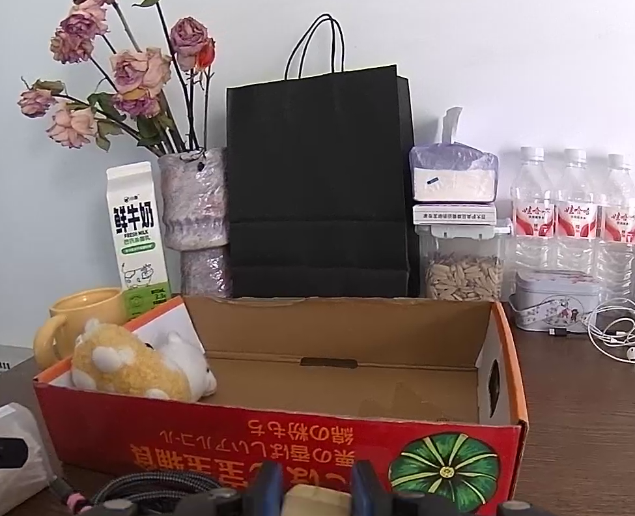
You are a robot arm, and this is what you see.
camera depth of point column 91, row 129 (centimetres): 65.3
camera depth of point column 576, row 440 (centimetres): 31.3
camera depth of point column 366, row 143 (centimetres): 60.7
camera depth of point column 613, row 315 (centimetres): 55.0
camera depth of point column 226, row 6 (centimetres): 74.5
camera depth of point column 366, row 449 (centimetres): 23.7
